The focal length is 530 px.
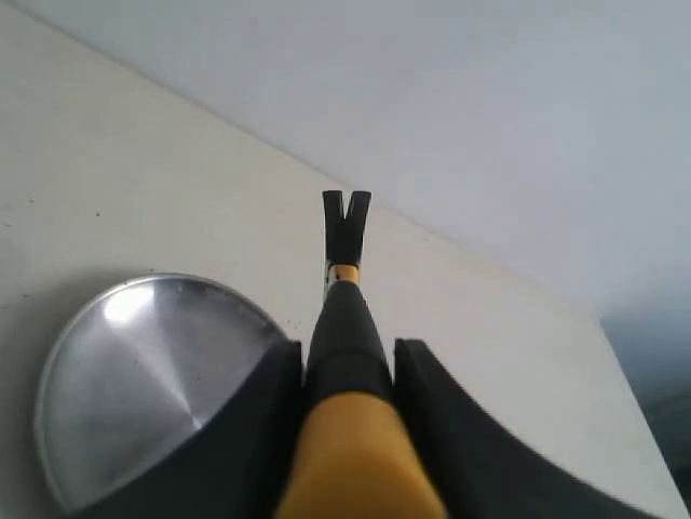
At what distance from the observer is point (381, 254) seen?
25.09 inches

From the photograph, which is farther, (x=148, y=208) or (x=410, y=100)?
(x=410, y=100)

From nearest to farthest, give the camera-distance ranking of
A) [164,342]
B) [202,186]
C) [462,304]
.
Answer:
1. [164,342]
2. [202,186]
3. [462,304]

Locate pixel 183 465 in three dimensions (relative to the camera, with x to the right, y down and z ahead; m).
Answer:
(-0.021, 0.030, 0.070)

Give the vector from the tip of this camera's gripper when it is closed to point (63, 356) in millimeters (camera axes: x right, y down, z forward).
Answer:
(-169, 40, 201)

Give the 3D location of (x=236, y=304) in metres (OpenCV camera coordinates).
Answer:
(-0.083, 0.054, 0.417)

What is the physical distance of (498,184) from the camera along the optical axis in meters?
0.665

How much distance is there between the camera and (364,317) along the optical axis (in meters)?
0.123

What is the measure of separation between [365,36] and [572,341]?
24.22 inches

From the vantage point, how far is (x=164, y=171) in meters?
0.478

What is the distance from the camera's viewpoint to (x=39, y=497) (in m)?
0.279

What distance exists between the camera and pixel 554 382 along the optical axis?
74.0 centimetres

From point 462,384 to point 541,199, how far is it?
26.2 cm

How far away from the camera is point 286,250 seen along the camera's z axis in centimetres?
52.5

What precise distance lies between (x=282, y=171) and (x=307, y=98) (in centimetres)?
8.9

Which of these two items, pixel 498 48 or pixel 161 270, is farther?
pixel 498 48

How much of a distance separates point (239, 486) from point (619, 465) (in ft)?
2.669

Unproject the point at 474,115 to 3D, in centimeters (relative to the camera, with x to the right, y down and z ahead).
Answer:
(14.3, -13.1, 58.2)

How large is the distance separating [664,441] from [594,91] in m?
0.936

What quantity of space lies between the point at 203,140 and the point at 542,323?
1.911 feet

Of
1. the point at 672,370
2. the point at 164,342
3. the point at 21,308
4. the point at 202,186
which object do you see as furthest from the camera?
the point at 672,370

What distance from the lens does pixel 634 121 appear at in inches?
23.52

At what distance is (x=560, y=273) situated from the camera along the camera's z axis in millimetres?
812

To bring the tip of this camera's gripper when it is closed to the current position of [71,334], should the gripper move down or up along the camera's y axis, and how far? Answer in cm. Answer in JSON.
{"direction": "down", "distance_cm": 3.0}

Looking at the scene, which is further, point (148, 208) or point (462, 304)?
point (462, 304)

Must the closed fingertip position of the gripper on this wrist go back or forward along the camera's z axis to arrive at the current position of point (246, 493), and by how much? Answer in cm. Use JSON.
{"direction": "back", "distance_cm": 5.6}

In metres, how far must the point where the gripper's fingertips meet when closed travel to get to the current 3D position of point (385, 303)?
0.469
